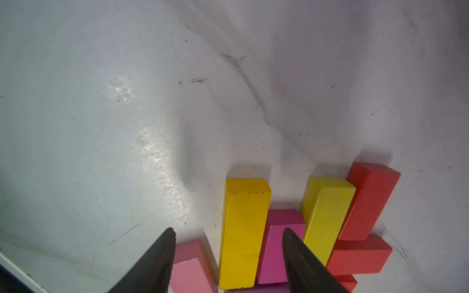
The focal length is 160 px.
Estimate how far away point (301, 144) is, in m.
0.116
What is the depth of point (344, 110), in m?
0.111
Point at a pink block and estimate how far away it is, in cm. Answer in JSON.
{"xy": [282, 219], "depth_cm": 12.3}
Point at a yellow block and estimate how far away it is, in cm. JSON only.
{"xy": [248, 193], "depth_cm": 10.6}
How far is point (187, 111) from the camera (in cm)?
9.9
